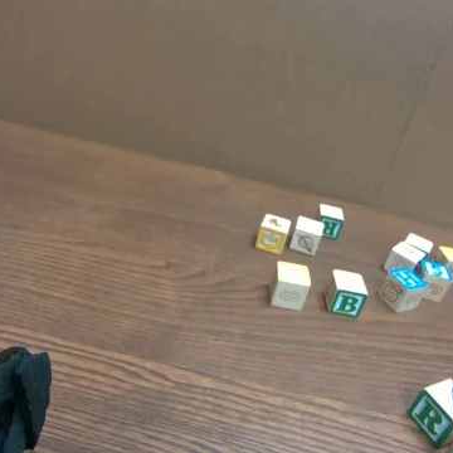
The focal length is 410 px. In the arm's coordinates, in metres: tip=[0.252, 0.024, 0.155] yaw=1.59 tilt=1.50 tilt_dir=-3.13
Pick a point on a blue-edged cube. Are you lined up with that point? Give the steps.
Blue-edged cube: at (402, 290)
Spot straight below the gripper: below the picture
Gap right in the picture ≈ 0.199 m
Gap up in the picture ≈ 0.257 m
Picture right, in the arm's axes = (cos(yaw), sin(yaw)) = (cos(1.59), sin(1.59)) = (-0.019, 1.000)
Picture up, in the arm's axes = (-sin(yaw), cos(yaw)) = (-1.000, -0.019)
Move = gap right × picture right + gap up × picture up = 0.199 × (-0.019, 1.000) + 0.257 × (-1.000, -0.019) = (-0.261, 0.194) m
Target = tip + move = (0.252, 0.024) + (-0.261, 0.194) = (-0.009, 0.218) m
Length of the move = √((-0.261)² + 0.194²) = 0.325 m
Lined up (within 0.02 m)? 0.325 ≥ 0.02, so no
